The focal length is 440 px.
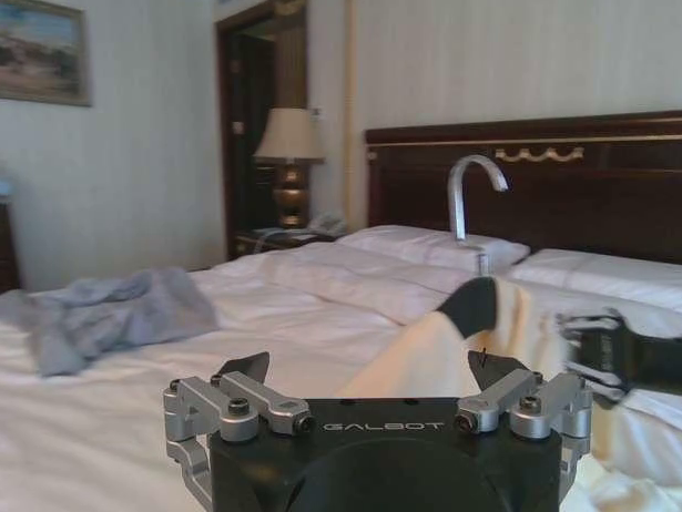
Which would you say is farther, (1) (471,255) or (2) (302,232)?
(2) (302,232)

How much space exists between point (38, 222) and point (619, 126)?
321.1cm

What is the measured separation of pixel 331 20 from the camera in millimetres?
2566

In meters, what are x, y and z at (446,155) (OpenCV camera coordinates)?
(0.505, -0.481, 2.100)

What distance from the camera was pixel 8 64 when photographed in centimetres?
259.3

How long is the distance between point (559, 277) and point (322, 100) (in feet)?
6.104

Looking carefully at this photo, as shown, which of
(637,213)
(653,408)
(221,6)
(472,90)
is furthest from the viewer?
(221,6)

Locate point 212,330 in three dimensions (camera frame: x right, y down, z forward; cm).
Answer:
(-31.1, 18.2, 106.2)

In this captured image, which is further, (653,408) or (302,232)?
(302,232)

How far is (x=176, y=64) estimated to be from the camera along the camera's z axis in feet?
10.734

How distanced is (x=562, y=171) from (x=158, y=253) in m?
2.846

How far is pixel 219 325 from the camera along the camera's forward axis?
3.646 ft

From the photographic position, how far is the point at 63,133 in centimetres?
284.1

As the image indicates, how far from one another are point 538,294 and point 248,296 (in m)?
0.838

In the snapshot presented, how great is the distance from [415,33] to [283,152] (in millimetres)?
927

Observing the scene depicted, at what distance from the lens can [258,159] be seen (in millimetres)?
2604

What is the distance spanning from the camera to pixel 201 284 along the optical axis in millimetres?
1498

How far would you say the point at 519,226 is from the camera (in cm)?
189.9

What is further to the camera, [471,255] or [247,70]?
[247,70]

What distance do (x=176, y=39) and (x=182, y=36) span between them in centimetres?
5.3

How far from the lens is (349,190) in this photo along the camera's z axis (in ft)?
8.671

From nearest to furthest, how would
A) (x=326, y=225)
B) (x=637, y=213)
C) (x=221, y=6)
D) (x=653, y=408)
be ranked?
(x=653, y=408) → (x=637, y=213) → (x=326, y=225) → (x=221, y=6)

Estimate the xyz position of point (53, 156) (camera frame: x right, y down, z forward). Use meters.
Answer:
(-1.842, -0.637, 2.820)
